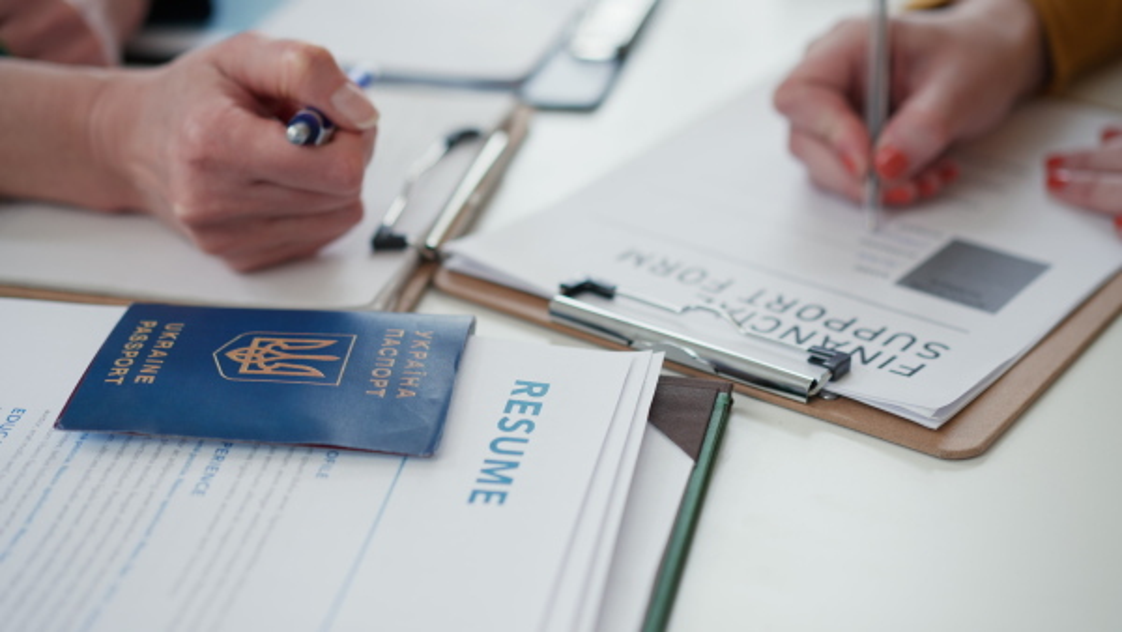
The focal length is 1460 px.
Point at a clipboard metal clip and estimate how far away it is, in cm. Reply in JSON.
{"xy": [700, 354], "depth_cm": 51.0}
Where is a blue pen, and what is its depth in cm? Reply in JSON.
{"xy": [318, 120], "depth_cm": 54.0}
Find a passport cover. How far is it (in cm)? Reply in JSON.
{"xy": [273, 378], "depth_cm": 48.7}
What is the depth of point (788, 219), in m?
0.60
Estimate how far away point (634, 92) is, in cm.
72.1
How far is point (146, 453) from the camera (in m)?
0.47
